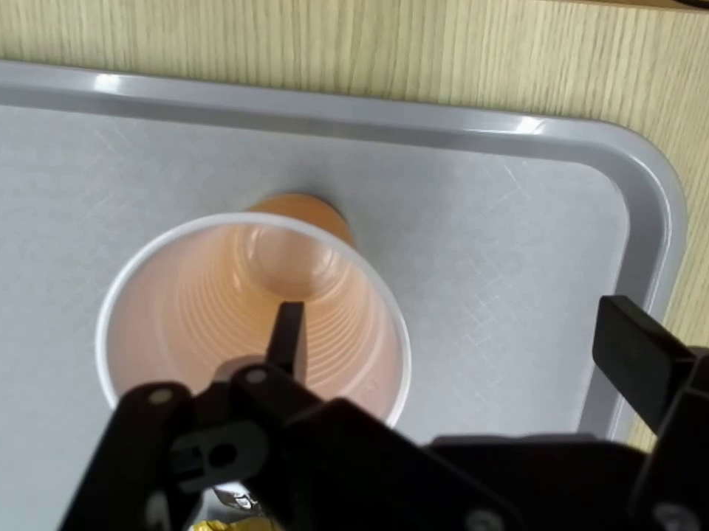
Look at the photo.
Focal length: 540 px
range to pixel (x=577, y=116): 25.4cm
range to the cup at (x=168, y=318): 19.4cm
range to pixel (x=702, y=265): 28.1cm
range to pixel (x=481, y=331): 28.8cm
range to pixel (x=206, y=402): 11.2cm
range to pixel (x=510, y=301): 28.3cm
